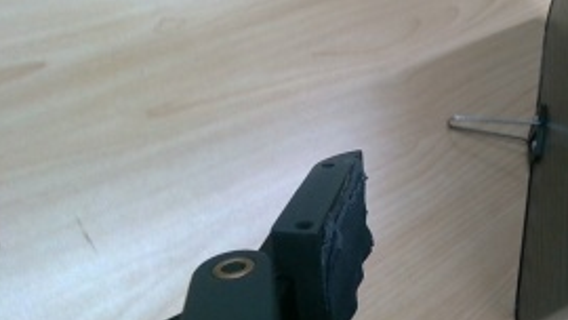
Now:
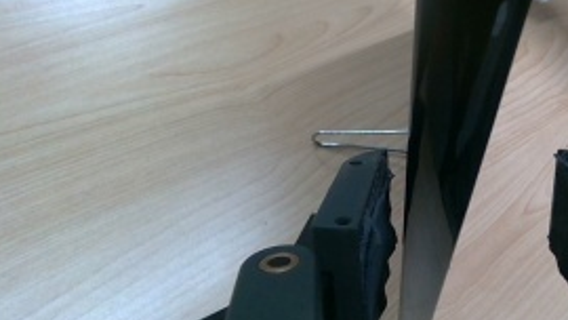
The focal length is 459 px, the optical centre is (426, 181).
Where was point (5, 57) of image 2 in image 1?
[203, 33]
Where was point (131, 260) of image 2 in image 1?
hidden
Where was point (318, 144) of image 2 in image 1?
[451, 126]
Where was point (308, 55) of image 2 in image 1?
[441, 40]
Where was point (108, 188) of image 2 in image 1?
[286, 155]
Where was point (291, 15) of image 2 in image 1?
[426, 0]
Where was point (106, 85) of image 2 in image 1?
[279, 61]
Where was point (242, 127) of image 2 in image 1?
[388, 106]
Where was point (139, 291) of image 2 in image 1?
hidden
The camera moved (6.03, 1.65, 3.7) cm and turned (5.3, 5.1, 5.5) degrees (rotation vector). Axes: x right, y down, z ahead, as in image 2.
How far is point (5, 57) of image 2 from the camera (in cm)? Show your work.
In image 1: (203, 33)
Lens distortion: small
Corrected for the turn = (203, 33) rotated by (-5.3, -5.1, -5.5) degrees = (144, 97)
Parallax in x = 144 - 5 = 139 px
Pixels from centre = 144 - 426 = -282 px
Depth = (focal length × move right - pixels from centre × move ahead) / parallax = (459 × 6.03 - (-282) × 3.7) / 139 = (2767.77 - (-1043.4)) / 139 = 3811.17 / 139 = 27.4 cm
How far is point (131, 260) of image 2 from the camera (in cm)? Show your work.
In image 1: hidden, so can't triangulate
Depth ≈ 24.3 cm
